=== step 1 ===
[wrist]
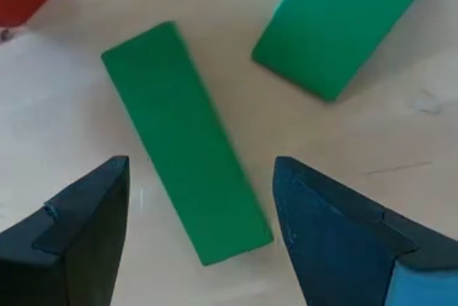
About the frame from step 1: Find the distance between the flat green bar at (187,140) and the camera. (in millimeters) ~124 millimeters.
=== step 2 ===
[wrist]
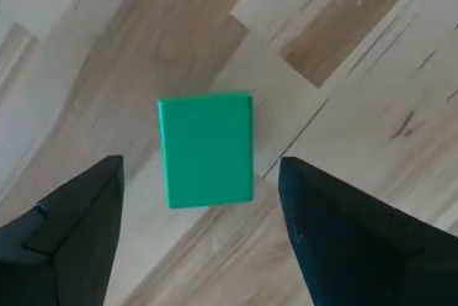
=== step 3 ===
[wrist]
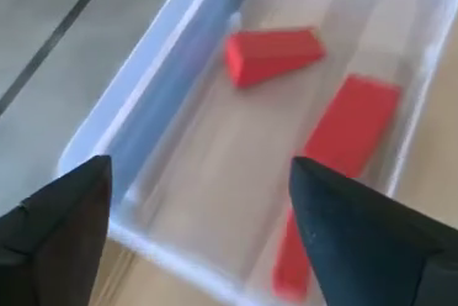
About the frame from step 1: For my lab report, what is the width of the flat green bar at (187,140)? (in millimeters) ~25 millimeters.
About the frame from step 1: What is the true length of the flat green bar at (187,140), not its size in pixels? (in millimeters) ~77 millimeters.
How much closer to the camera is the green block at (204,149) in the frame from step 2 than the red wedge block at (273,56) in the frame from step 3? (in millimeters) 130 millimeters.
